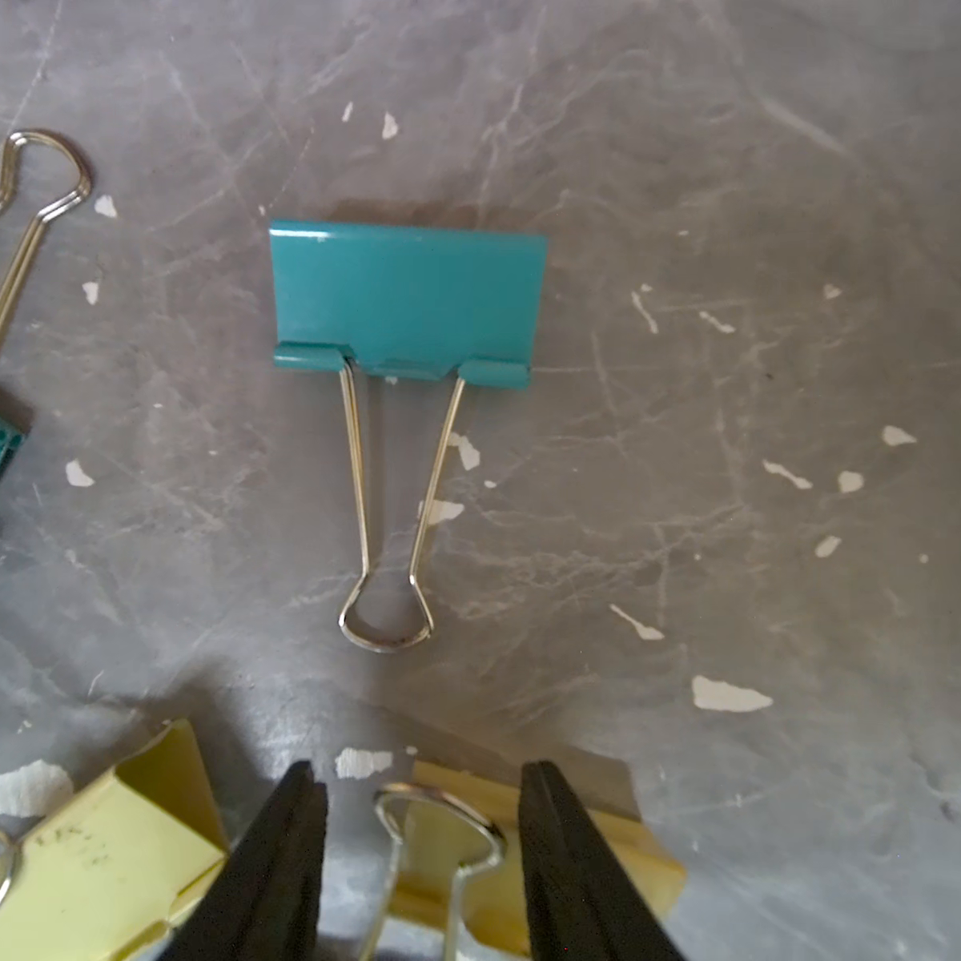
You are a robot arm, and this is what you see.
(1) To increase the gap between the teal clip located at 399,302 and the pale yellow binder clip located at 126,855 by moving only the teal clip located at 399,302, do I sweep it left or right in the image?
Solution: right
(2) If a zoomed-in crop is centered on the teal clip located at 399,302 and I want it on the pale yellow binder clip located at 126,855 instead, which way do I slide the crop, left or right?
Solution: left
